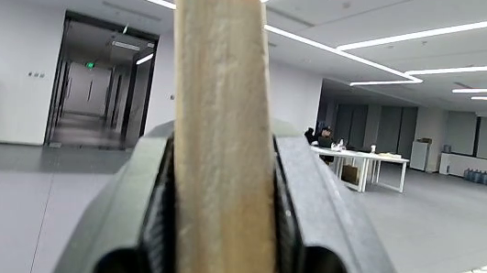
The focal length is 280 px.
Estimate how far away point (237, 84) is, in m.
0.07
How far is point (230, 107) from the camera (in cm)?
6.7
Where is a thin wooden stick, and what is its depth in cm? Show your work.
Location: (223, 150)
Edges: (174, 158), (272, 156)
Size in the image = √((272 − 174)² + (158 − 156)²) = 98 px
Physical size ≈ 2.4 cm
Distance = focal length × physical size ÷ size in the image = 280 × 2.4 ÷ 98 = 6.9 cm
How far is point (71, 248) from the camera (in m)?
0.05
